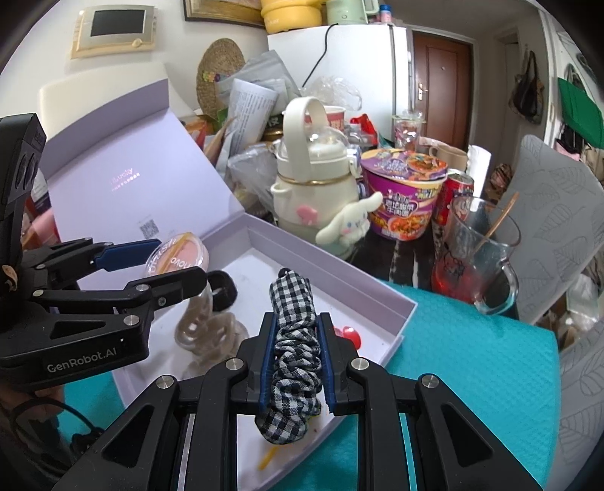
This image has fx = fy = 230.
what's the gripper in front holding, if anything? it's holding a bunched-up piece of checked fabric between its jaws.
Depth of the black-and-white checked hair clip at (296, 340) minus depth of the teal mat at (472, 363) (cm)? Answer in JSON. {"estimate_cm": -5.7}
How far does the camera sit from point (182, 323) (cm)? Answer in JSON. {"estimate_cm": 17.6}
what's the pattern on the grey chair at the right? leaf outlines
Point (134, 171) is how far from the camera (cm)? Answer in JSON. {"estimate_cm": 22.4}
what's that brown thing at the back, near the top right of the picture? it's a brown door.
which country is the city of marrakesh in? morocco
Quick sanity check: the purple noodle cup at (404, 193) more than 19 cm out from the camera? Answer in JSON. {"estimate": true}
